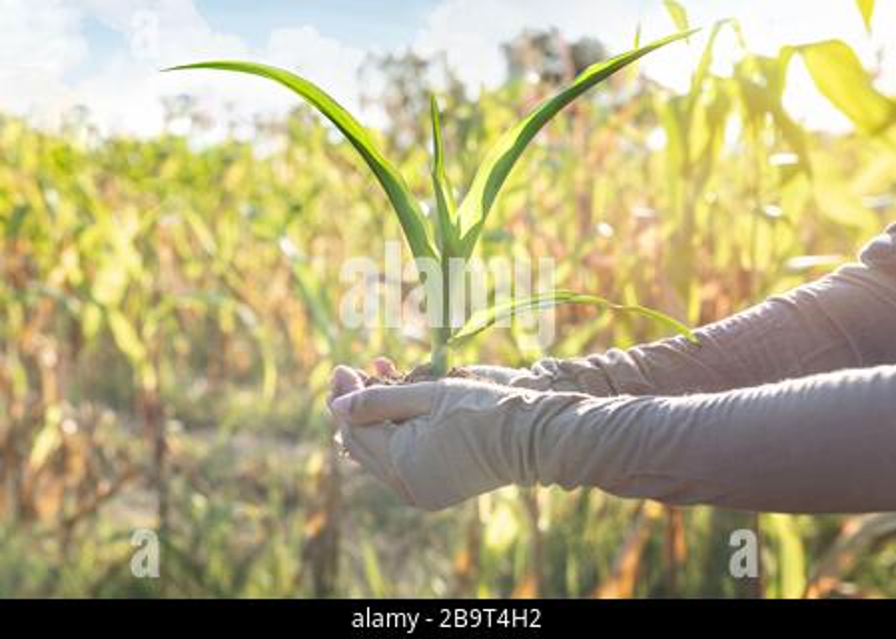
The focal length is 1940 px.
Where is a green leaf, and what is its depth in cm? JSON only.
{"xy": [354, 138], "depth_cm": 138.3}
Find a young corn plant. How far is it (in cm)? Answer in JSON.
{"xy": [469, 210], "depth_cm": 146.1}
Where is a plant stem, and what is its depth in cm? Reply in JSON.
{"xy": [444, 326], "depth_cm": 145.7}
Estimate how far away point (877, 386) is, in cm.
129.2
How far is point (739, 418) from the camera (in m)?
1.33
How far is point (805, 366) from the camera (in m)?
1.60
